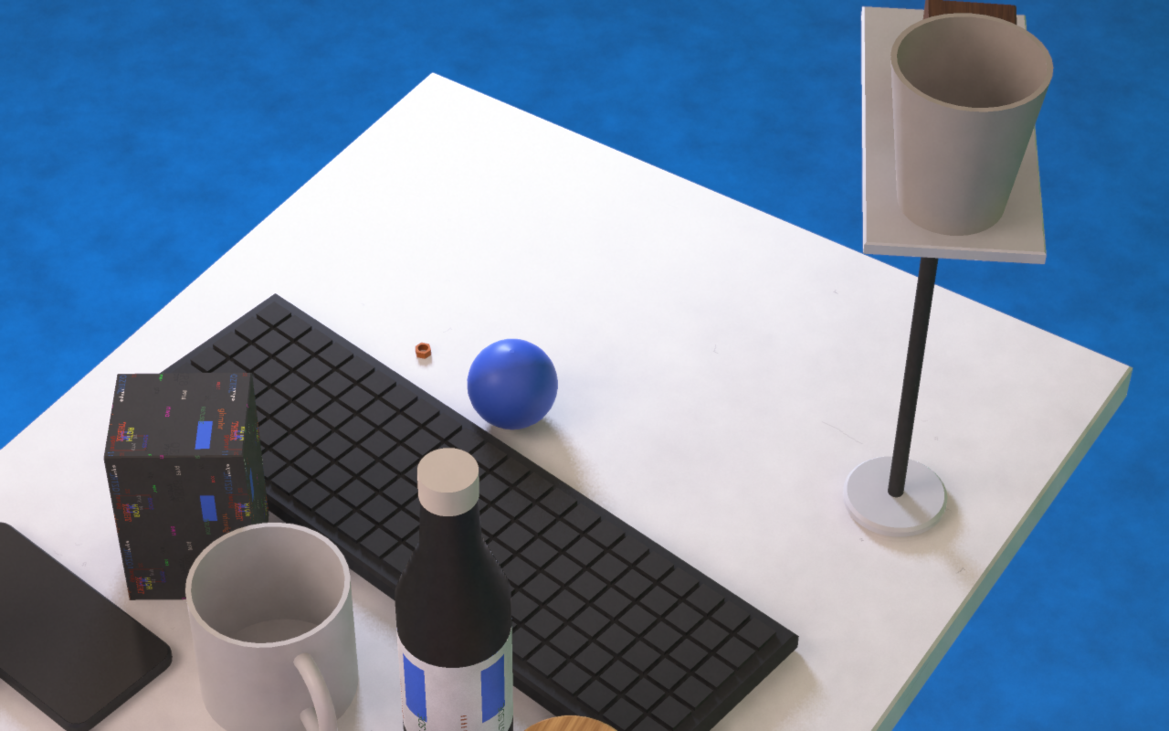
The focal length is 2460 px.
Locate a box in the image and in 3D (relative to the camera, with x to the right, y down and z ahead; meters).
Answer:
[181,472], at (-0.224, 0.060, 1.362)

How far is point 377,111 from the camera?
113.18 inches

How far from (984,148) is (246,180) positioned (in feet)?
5.596

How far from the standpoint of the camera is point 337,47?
2963 millimetres

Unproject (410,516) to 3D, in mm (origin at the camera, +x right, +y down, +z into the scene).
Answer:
(-104, 90, 1465)

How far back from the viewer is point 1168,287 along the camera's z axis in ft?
8.763

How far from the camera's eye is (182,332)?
5.253ft

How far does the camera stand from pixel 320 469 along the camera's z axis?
4.894ft

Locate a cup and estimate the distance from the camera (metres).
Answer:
(961, 143), 1.179 metres

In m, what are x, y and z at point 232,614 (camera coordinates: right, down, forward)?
(-0.201, 0.142, 1.404)

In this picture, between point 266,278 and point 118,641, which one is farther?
point 266,278

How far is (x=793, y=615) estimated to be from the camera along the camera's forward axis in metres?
1.435

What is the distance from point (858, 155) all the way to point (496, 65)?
1.484 ft

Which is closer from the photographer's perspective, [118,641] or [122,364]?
[118,641]

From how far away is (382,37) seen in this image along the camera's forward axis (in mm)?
2977

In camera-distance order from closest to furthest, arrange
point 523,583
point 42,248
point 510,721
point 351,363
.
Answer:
point 510,721
point 523,583
point 351,363
point 42,248

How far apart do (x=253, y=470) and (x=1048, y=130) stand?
65.56 inches

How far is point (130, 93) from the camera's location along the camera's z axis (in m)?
2.894

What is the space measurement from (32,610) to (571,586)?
312 millimetres
